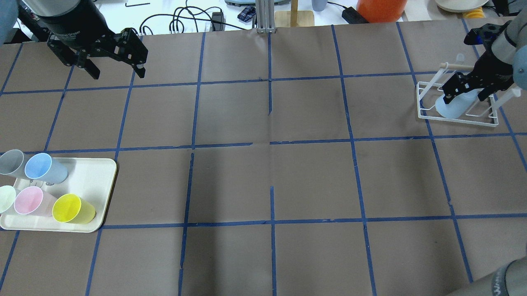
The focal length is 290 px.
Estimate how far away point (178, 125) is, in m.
0.932
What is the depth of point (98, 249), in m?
0.778
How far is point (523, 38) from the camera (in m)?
0.480
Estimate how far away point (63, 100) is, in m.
0.994
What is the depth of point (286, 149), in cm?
87.0
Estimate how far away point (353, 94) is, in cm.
93.9
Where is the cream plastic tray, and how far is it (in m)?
(91, 179), 0.864 m
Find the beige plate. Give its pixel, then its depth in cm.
(450, 5), 113.9 cm
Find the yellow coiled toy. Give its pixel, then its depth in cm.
(478, 13), 110.1 cm
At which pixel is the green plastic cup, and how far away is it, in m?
(8, 193), 0.803 m
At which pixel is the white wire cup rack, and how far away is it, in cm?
(426, 91), 88.6 cm
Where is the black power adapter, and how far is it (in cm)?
(218, 23), 117.7 cm
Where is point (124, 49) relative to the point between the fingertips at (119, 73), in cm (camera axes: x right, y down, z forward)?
3.8, -2.7, -5.9
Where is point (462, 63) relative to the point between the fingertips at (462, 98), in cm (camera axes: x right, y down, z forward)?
0.5, -9.5, 0.9
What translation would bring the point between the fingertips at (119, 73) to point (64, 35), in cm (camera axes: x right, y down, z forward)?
-0.9, -2.0, -14.0
